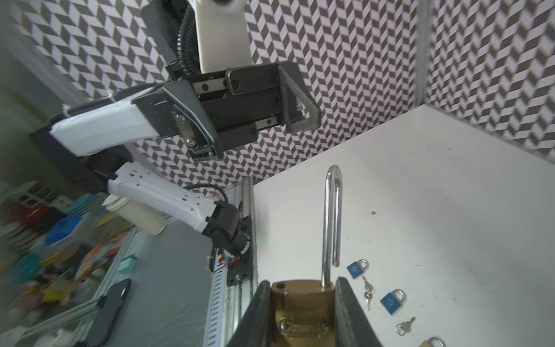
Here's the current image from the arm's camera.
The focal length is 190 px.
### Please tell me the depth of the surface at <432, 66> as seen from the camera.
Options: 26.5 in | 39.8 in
26.5 in

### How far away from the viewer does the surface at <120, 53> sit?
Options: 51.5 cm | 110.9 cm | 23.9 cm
51.5 cm

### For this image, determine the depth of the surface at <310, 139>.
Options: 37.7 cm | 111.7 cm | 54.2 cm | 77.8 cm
77.8 cm

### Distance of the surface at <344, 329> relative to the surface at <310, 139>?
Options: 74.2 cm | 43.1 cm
74.2 cm

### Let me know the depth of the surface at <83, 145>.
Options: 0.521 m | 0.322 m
0.322 m

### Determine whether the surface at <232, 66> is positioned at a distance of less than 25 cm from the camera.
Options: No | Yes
Yes

